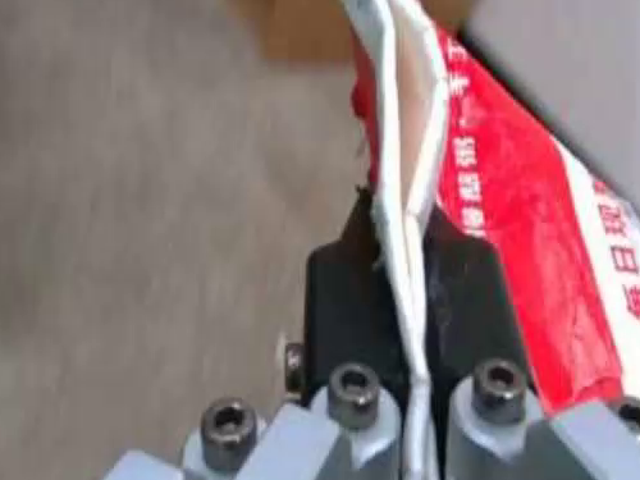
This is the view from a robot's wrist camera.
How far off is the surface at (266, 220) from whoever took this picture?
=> It's about 0.491 m away.
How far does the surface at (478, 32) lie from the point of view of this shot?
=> About 0.829 m.
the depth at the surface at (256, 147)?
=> Roughly 0.545 m.
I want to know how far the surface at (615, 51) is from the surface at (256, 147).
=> 0.432 m
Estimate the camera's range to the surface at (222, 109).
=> Maybe 0.559 m.
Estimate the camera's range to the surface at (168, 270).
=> The depth is 0.415 m.
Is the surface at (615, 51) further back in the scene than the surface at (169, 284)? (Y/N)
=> Y
